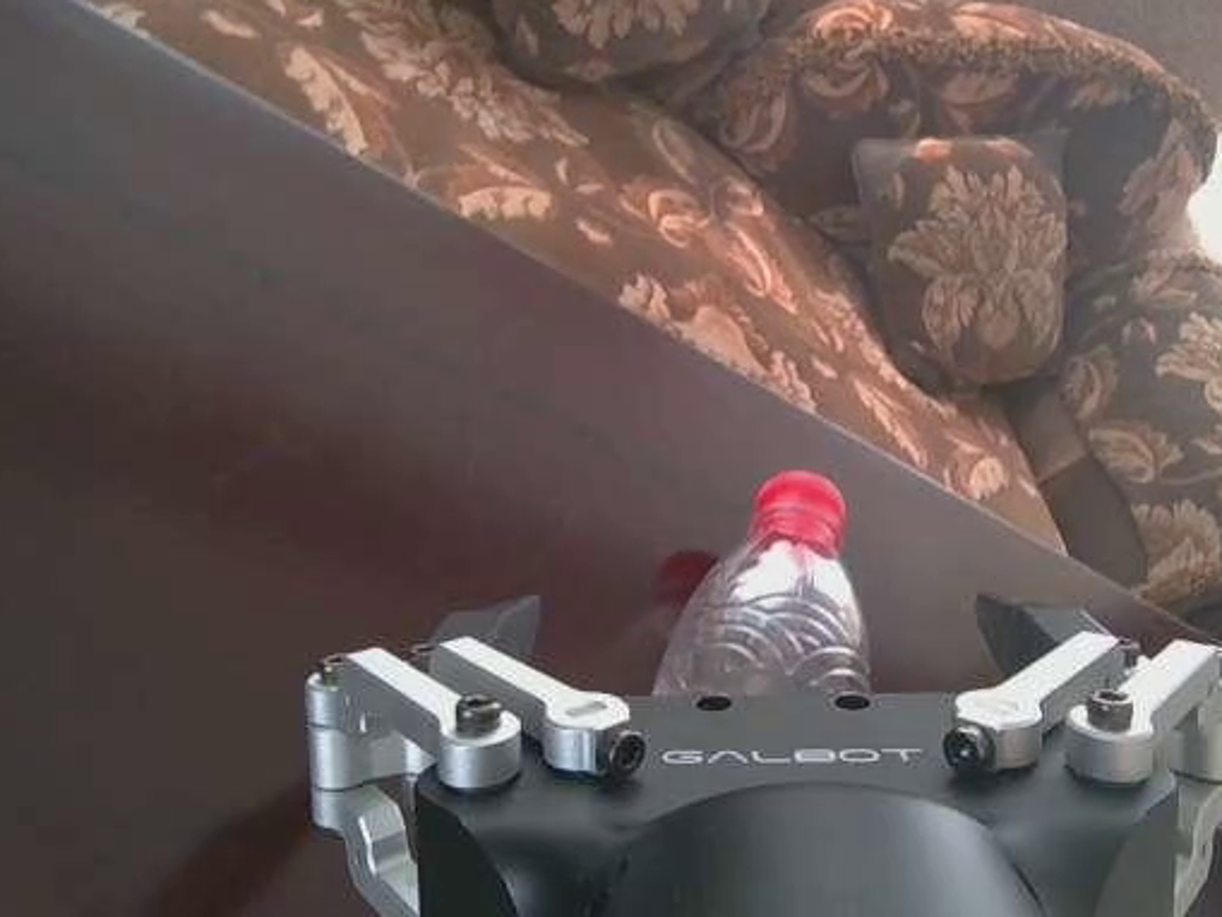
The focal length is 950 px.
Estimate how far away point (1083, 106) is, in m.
1.390
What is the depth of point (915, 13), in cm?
136.0
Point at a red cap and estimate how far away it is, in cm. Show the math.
Position in the image: (798, 510)
Opposite edges: (756, 500), (845, 520)
Size in the image = √((845 − 756)² + (520 − 500)²) = 91 px
Physical size ≈ 3.2 cm
Depth = focal length × physical size ÷ size in the image = 950 × 3.2 ÷ 91 = 33.4 cm
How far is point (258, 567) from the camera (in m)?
0.245
